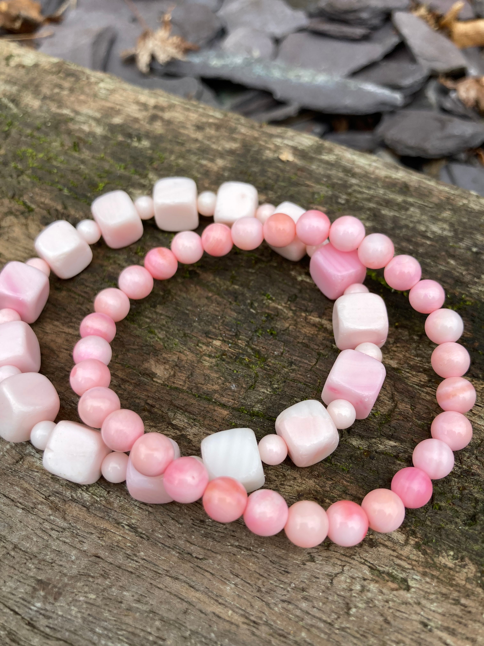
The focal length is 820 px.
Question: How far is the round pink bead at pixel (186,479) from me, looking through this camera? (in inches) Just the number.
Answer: 4.2

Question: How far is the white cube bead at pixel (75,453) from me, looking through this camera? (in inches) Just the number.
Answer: 4.5

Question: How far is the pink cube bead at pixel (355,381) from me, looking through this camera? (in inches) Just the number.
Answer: 4.6

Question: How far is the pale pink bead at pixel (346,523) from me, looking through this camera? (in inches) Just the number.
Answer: 4.2

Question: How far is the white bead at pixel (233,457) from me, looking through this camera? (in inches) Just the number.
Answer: 4.4

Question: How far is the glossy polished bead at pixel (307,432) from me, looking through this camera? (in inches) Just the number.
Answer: 4.5

